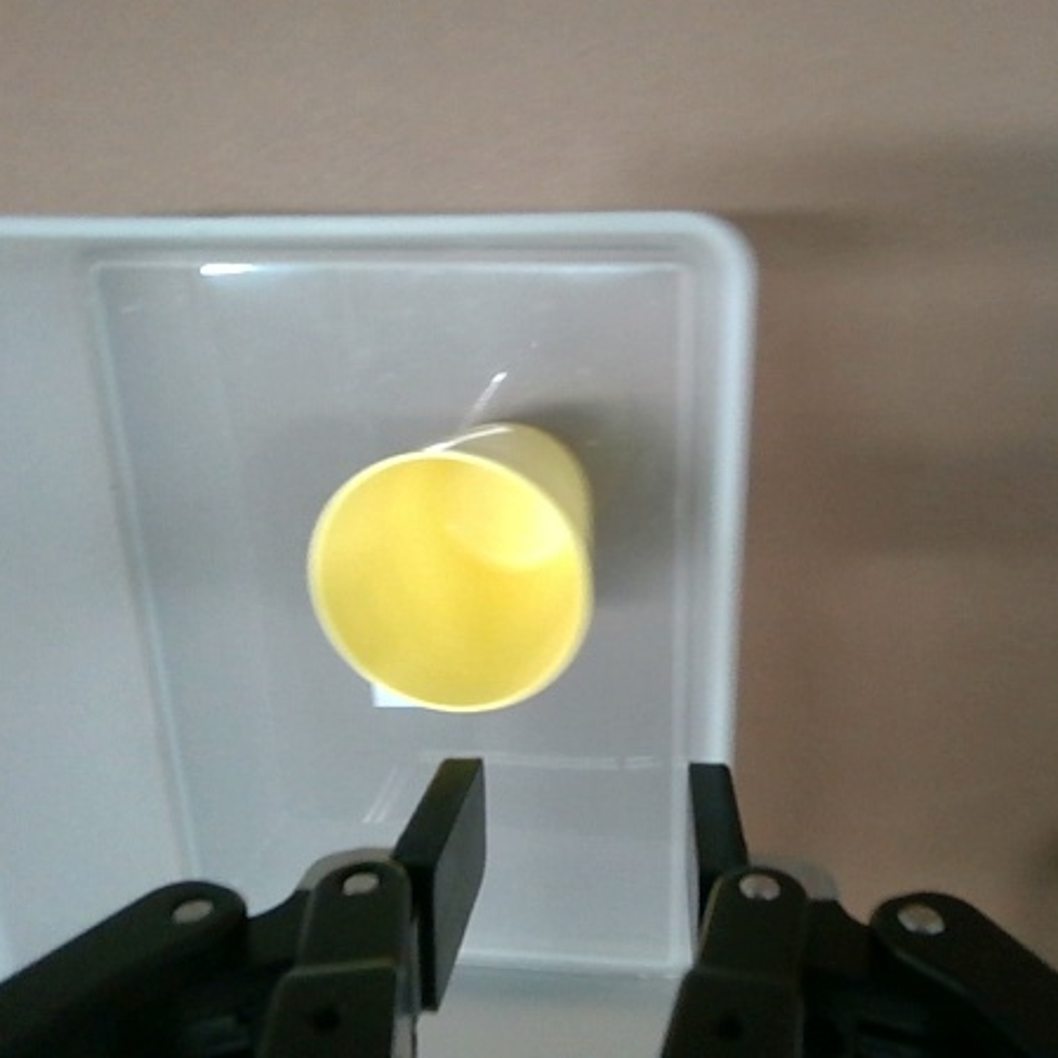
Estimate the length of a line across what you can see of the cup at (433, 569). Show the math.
Physical size ≈ 8.1 cm
Edge pixels: (307, 569), (592, 569)
Size in the image = 592 - 307 = 285 px
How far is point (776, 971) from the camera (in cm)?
9.6
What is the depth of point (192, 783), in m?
0.383
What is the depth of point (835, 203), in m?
0.294
